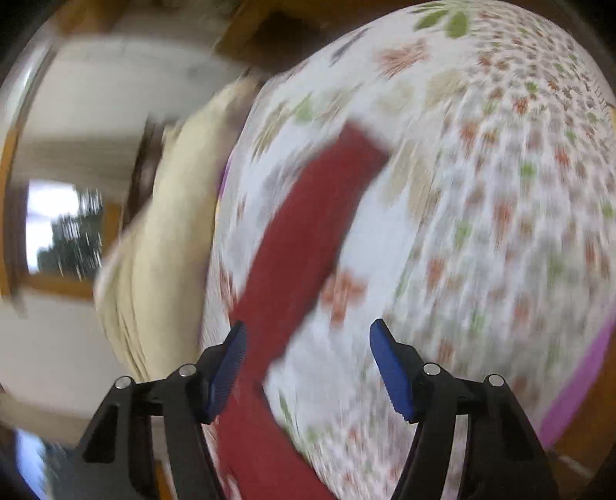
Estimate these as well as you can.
Find the depth of the red sleeve. A rough figure will do.

About 28 centimetres.

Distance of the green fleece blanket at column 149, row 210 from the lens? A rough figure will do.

Green fleece blanket not found.

Give the pixel coordinates of the bedspread.

column 481, row 231

